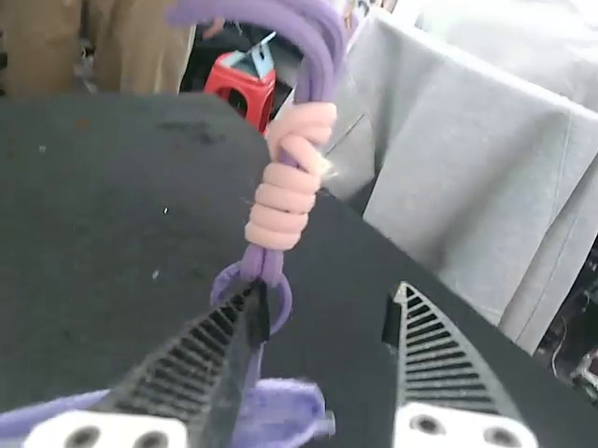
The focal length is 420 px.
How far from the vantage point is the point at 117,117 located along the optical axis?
61.3 centimetres

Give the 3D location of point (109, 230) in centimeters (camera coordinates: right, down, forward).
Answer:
(-19.1, 1.1, 44.1)

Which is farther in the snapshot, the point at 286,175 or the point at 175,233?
the point at 175,233

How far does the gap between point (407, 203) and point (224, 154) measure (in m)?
0.329

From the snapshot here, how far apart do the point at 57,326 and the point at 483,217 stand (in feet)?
2.070

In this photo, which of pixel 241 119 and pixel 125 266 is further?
pixel 241 119

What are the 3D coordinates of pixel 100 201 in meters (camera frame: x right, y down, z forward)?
(-0.214, -0.020, 0.470)

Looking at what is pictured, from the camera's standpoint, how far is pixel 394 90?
69.6cm

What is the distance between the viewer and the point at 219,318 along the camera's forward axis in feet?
0.370

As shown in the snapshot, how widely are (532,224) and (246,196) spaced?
47.1cm

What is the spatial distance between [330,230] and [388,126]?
0.271 metres

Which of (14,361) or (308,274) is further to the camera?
(308,274)

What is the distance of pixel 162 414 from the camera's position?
0.083 meters

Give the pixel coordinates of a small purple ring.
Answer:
[225, 280]

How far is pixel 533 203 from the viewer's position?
2.239ft

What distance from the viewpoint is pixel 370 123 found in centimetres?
74.1

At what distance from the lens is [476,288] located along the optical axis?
756 mm

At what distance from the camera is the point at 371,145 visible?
752 millimetres
